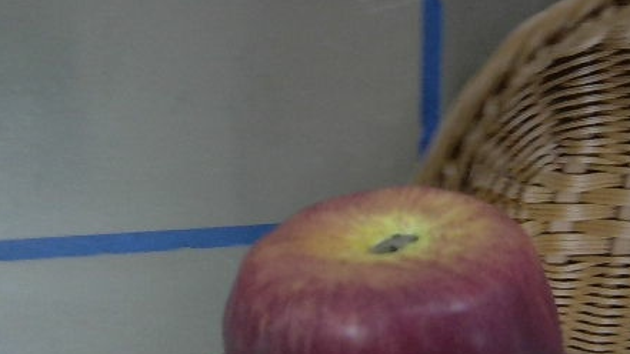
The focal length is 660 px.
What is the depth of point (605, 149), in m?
0.313
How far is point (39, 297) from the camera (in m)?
0.297
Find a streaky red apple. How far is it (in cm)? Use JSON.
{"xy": [393, 349], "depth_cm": 12.9}
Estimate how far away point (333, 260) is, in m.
0.151
